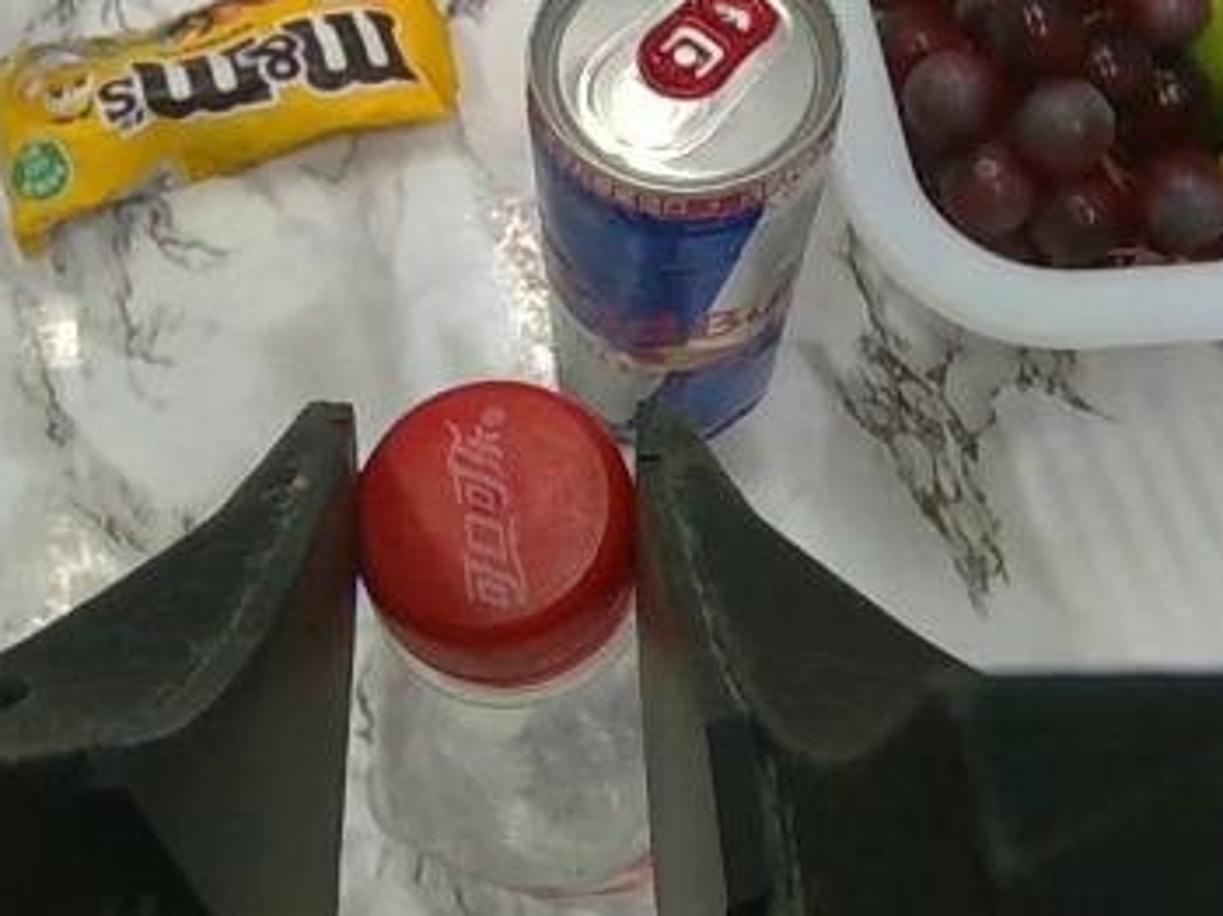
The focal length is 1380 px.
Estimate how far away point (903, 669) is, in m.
0.079
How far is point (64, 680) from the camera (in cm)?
7.9
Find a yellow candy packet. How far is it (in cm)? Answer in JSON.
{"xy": [274, 68], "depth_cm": 35.2}
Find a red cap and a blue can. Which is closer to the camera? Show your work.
Red cap: pixel (497, 494), depth ≈ 13.4 cm
Blue can: pixel (683, 57), depth ≈ 22.2 cm
Compare the depths: 13.4 < 22.2
Closer to the camera: red cap
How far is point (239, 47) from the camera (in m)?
0.359
